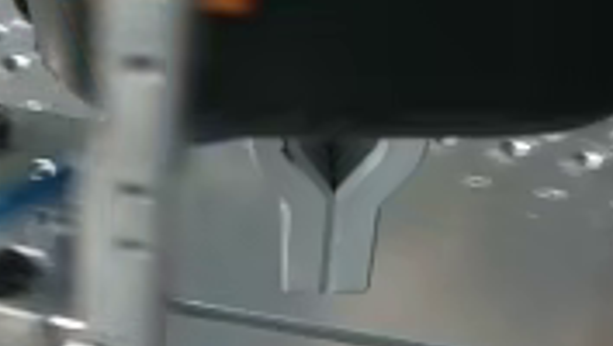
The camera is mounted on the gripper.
### Pixel 275,202 — depth?
270 millimeters

### From the camera, how far is pixel 420,326?
252 millimeters

### Taking depth into account, what's the distance between pixel 275,202 and pixel 576,299?
78 millimeters

### So how far away from us is pixel 455,330 in this picture?
253 millimeters

### How far from the camera would you say pixel 1,178 is?
259 millimeters

### distance from camera to pixel 60,164?
263 millimeters

